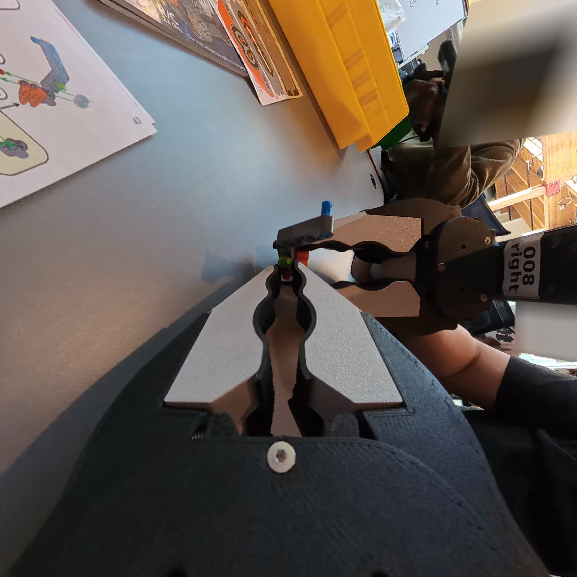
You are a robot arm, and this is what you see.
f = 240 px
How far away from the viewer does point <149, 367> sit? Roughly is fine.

0.07 metres

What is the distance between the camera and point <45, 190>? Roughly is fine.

0.08 metres

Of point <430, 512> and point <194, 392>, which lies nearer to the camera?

Point <430, 512>

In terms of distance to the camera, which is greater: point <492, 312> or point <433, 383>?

Point <492, 312>

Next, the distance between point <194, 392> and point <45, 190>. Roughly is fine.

0.09 metres

